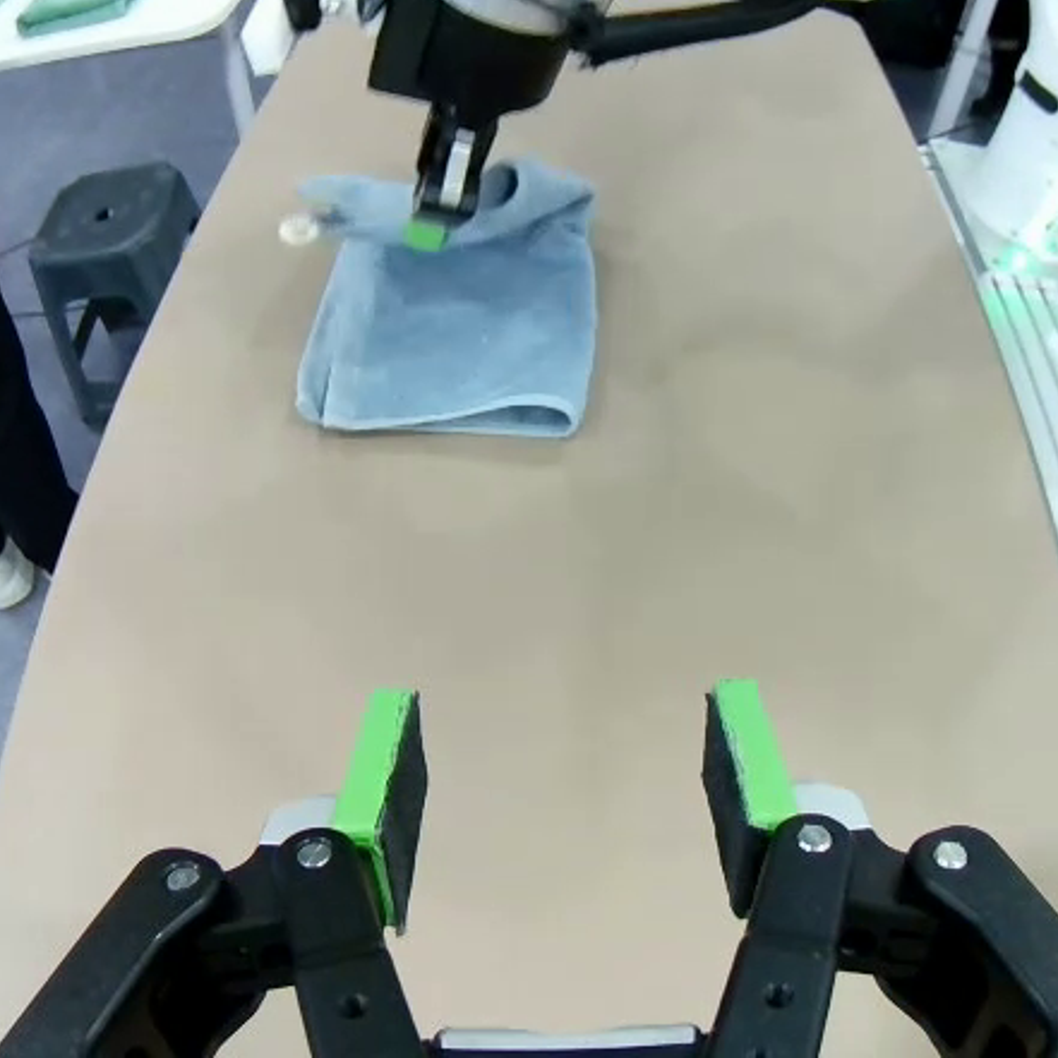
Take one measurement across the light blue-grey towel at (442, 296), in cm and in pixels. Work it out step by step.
Actual size ≈ 18.2 cm
Opposite edges: (324, 293), (593, 300)
Size in the image = √((593 − 324)² + (300 − 293)²) = 269 px
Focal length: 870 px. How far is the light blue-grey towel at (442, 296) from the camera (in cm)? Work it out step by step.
Distance from the camera = focal length × actual size / size in the image = 870 × 18.2 / 269 = 58.9 cm
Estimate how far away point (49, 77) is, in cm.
242.6
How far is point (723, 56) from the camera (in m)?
0.770
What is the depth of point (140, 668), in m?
0.420
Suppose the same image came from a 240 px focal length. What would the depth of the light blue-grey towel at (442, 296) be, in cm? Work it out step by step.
Distance from the camera = focal length × actual size / size in the image = 240 × 18.2 / 269 = 16.2 cm
